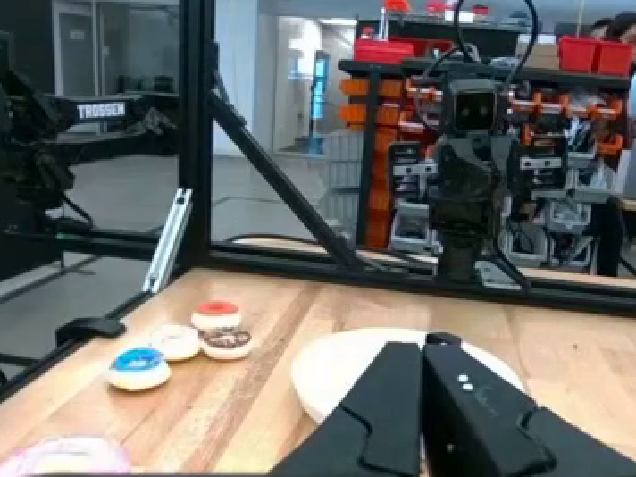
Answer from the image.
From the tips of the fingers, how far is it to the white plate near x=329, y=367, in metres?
0.40 metres

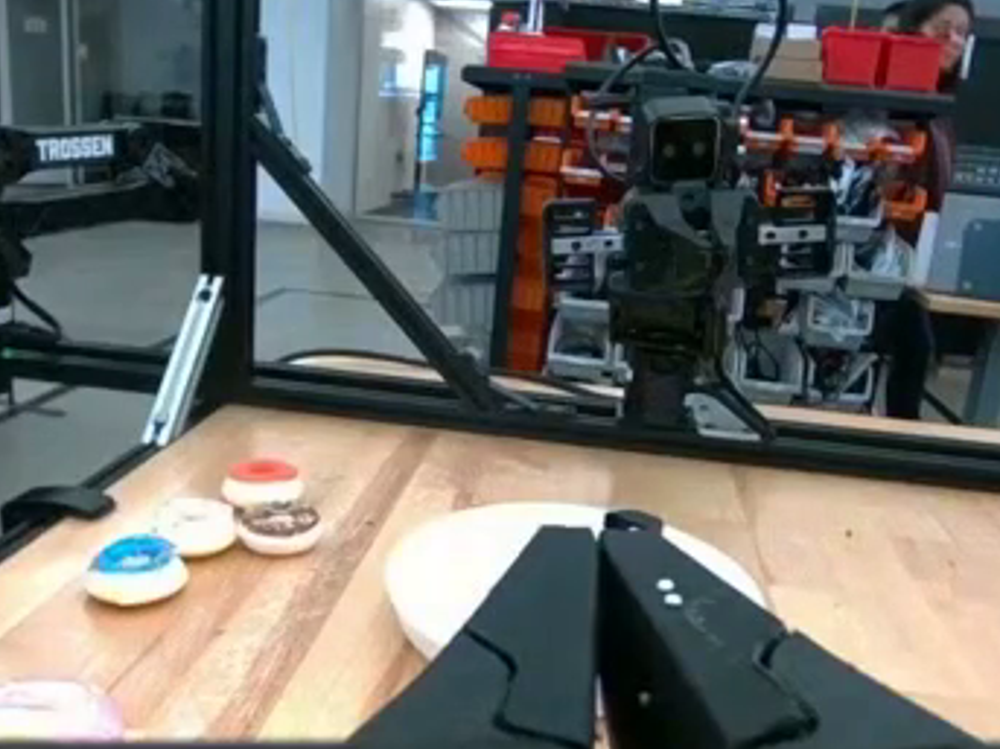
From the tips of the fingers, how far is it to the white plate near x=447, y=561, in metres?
0.41 metres

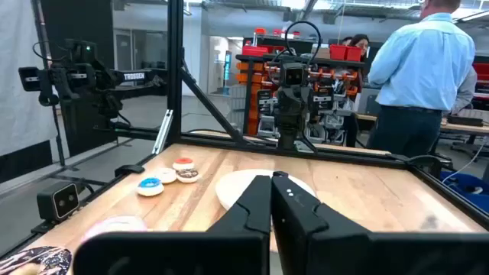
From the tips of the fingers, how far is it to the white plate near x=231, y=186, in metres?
0.40 metres

